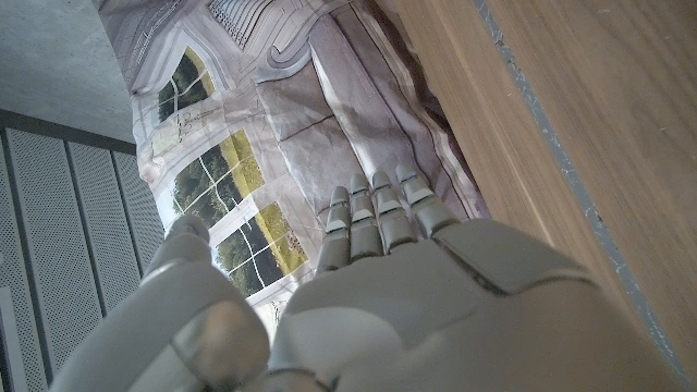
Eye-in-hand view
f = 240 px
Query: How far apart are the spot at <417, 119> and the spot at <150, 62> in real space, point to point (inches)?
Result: 31.7 in
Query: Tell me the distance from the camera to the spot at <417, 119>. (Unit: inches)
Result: 21.4 in
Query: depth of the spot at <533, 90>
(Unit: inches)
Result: 10.1 in
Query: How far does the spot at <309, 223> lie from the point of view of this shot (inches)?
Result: 22.2 in
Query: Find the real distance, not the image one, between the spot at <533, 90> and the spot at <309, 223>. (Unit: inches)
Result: 17.4 in
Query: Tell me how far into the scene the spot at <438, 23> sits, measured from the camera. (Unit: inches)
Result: 15.9 in
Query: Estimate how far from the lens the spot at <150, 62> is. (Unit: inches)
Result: 28.9 in
